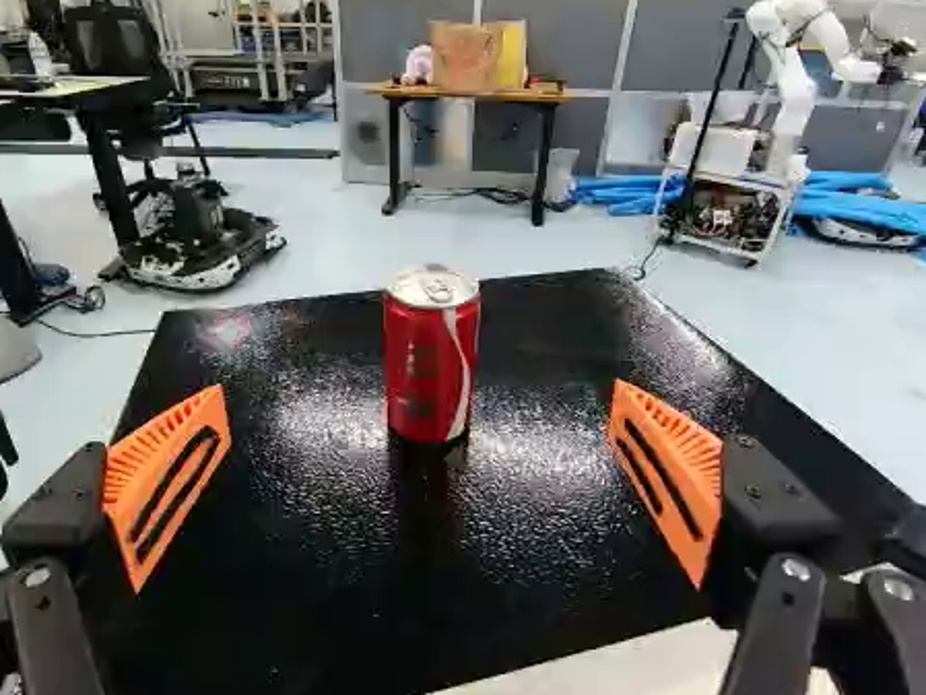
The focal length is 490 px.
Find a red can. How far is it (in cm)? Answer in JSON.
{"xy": [432, 302], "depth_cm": 27.2}
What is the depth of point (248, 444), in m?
0.311
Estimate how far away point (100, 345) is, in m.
1.741
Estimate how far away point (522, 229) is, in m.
2.788
